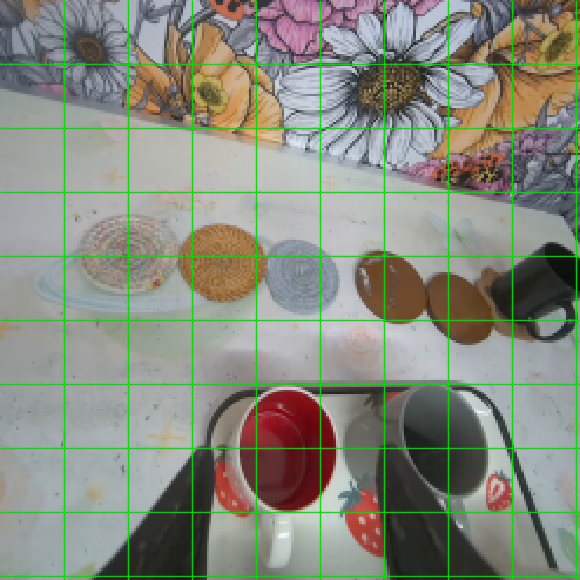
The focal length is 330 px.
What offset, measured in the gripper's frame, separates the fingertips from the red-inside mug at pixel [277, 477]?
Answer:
Left: 1.7 cm; down: 20.9 cm; forward: 13.7 cm.
